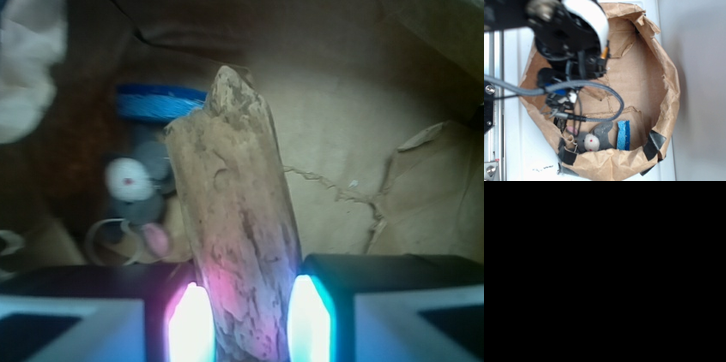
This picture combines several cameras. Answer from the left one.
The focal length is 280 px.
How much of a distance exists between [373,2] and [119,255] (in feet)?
0.669

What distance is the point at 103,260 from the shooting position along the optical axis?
7.17 inches

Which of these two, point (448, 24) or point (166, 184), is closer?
point (448, 24)

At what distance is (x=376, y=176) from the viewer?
171 millimetres

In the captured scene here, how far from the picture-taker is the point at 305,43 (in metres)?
0.173

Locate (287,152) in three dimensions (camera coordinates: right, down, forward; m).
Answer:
(0.029, -0.018, 0.180)

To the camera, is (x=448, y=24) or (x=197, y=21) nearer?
(x=448, y=24)

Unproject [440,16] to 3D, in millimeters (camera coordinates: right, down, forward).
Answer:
(84, -70, 112)

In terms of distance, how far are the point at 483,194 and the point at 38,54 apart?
0.231 m

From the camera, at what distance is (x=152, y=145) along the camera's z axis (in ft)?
0.592

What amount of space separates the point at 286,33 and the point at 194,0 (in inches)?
2.33

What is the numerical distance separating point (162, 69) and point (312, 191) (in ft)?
0.433

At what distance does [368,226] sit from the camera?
6.69 inches

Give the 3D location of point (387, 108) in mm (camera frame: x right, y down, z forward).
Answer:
(90, -45, 173)

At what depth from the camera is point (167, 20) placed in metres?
0.179

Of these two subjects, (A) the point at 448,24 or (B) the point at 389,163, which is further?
(B) the point at 389,163

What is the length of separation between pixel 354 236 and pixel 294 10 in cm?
13.7

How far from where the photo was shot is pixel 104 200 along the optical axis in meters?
0.186

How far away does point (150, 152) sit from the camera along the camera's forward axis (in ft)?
0.566

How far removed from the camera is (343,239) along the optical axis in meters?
0.171

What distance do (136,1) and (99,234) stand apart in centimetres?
14.9
